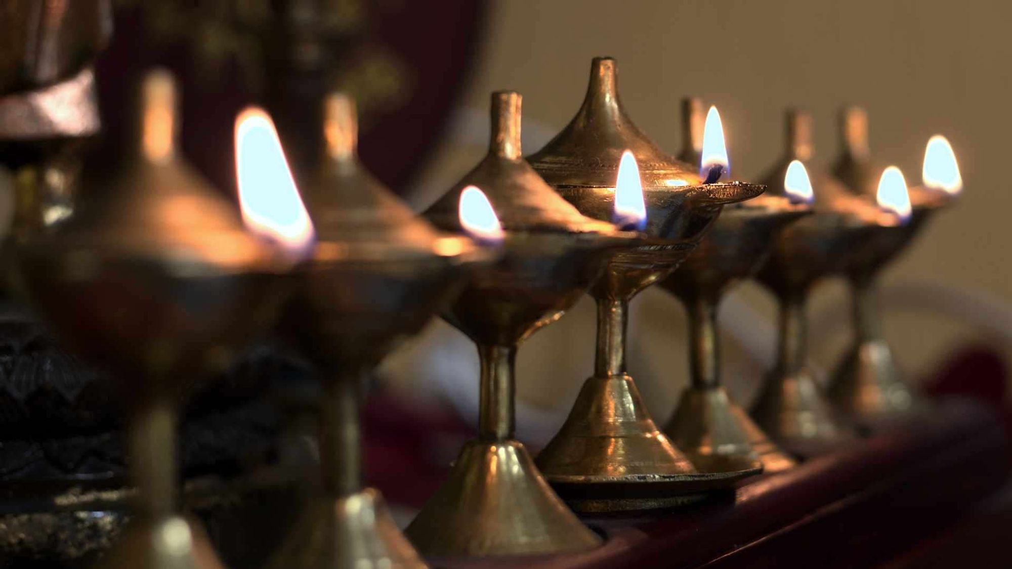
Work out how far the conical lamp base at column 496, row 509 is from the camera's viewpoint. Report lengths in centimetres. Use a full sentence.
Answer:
The distance between the lens and the conical lamp base at column 496, row 509 is 57.0 cm.
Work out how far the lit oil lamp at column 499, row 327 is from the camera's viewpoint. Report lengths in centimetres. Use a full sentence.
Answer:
The distance between the lens and the lit oil lamp at column 499, row 327 is 56.3 cm.
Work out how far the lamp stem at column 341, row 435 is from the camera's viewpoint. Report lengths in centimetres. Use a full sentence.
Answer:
The distance between the lens and the lamp stem at column 341, row 435 is 50.2 cm.
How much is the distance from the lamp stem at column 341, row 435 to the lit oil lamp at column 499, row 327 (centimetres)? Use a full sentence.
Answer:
From the lamp stem at column 341, row 435 to the lit oil lamp at column 499, row 327 it is 7.4 cm.
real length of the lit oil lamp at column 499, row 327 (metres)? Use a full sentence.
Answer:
The estimated length of the lit oil lamp at column 499, row 327 is 0.118 m.
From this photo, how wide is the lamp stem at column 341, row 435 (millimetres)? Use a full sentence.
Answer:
The breadth of the lamp stem at column 341, row 435 is about 9 mm.
